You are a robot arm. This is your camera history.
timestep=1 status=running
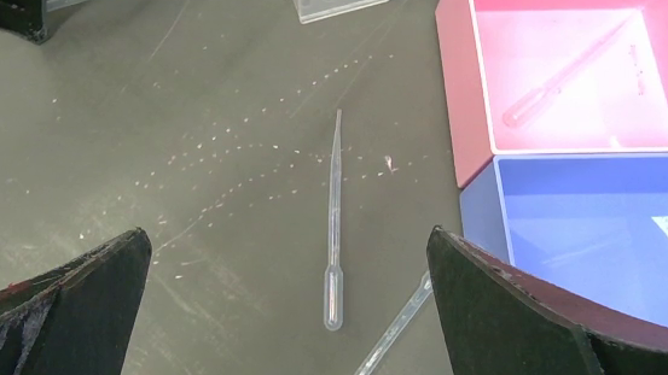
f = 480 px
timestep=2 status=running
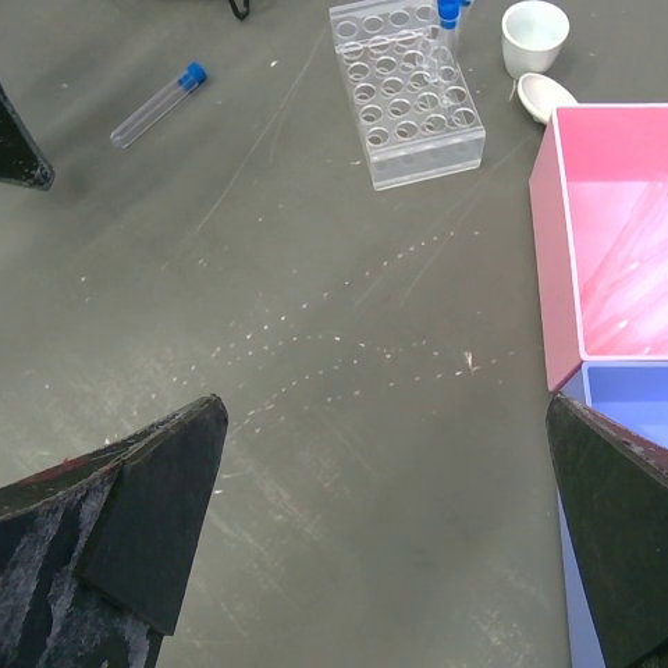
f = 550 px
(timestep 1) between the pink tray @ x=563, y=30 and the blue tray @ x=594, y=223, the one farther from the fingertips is the pink tray.
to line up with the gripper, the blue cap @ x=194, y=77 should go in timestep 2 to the right.
